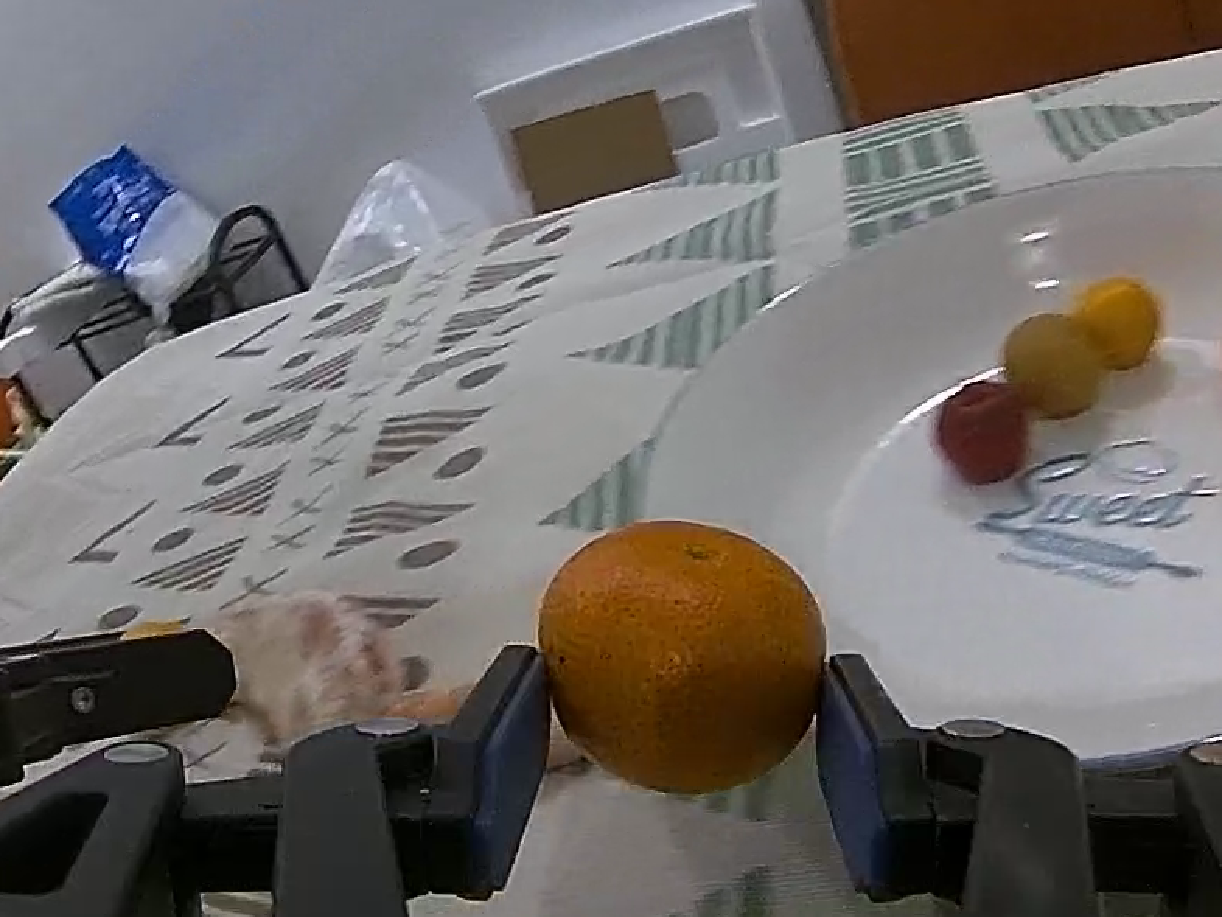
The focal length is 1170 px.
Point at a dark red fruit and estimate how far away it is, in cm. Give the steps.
Position in the image: (980, 428)
Endpoints: (981, 380), (981, 484)
Span in pixels = 484 - 380 = 104 px
Actual span ~ 2.5 cm
Distance = focal length * actual span / span in pixels = 1170 * 2.5 / 104 = 28.1 cm
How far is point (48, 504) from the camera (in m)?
0.496
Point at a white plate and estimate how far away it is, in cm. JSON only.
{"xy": [1213, 582], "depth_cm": 22.3}
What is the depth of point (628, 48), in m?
1.688
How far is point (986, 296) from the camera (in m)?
0.315
